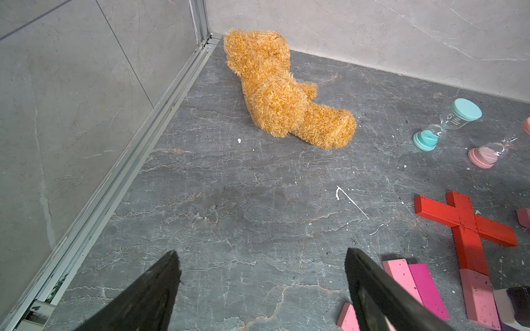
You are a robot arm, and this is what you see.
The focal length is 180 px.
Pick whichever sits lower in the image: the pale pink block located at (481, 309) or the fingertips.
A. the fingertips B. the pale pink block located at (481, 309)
B

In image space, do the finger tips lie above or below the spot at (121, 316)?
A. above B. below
A

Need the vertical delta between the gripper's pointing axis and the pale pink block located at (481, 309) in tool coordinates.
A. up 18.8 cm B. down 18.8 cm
B

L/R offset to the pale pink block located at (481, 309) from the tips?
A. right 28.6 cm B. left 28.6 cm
A

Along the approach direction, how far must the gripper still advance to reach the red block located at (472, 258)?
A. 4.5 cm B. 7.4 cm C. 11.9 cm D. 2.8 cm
C

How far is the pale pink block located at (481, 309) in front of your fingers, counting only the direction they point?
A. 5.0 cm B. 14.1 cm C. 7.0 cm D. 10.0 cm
C

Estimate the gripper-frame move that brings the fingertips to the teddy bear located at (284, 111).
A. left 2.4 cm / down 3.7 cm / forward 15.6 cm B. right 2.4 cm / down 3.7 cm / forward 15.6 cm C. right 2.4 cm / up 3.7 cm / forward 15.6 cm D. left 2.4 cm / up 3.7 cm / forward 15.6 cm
C

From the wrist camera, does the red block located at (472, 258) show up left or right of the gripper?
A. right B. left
A

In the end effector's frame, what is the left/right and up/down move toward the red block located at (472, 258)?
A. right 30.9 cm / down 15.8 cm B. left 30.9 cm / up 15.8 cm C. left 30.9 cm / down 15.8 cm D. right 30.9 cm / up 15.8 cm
A

